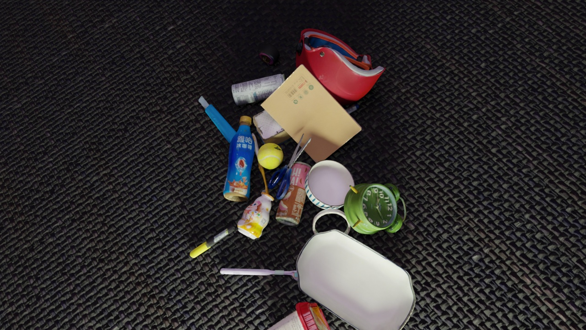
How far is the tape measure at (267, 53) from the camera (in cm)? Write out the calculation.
Opposite edges: (262, 48), (277, 62)
Physical size ≈ 5.7 cm
Size in pixels = √((277 − 262)² + (62 − 48)²) = 21 px
Focal length ≈ 420 px
Distance from the camera = focal length × physical size / size in pixels = 420 × 5.7 / 21 = 114.0 cm
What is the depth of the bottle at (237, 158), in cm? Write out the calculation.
Opposite edges: (246, 115), (235, 201)
Physical size ≈ 21.7 cm
Size in pixels = √((246 − 235)² + (201 − 115)²) = 87 px
Distance from the camera = focal length × physical size / size in pixels = 420 × 21.7 / 87 = 104.8 cm
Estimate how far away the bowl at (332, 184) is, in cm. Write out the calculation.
Opposite edges: (304, 184), (354, 184)
Physical size ≈ 11.7 cm
Size in pixels = 354 − 304 = 50 px
Distance from the camera = focal length × physical size / size in pixels = 420 × 11.7 / 50 = 98.3 cm
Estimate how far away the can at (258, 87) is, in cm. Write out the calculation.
Opposite edges: (231, 93), (284, 80)
Physical size ≈ 14.6 cm
Size in pixels = √((284 − 231)² + (93 − 80)²) = 55 px
Distance from the camera = focal length × physical size / size in pixels = 420 × 14.6 / 55 = 111.5 cm
